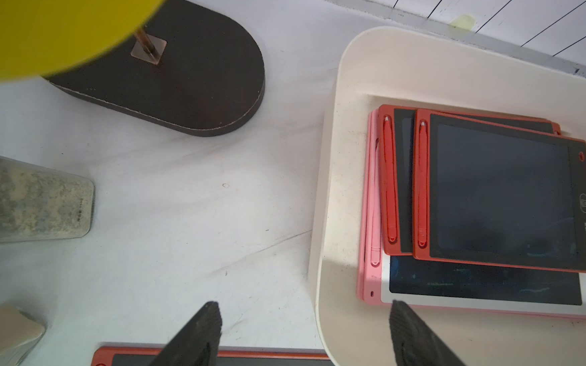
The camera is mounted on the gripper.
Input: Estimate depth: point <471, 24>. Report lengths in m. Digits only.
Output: 0.305
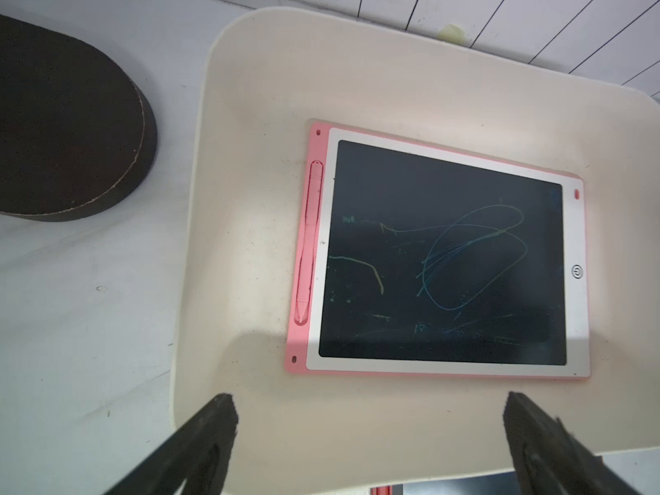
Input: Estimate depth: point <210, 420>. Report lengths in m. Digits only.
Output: 0.093
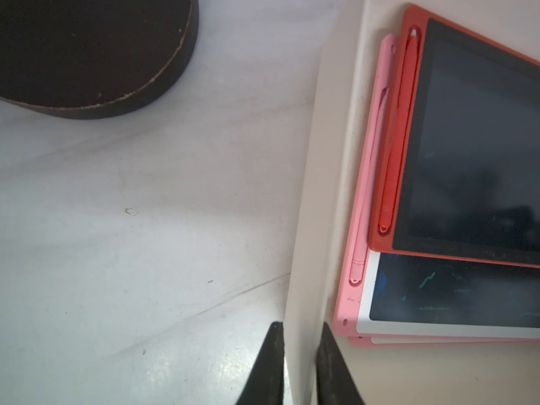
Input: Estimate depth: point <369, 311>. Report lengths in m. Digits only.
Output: 0.145
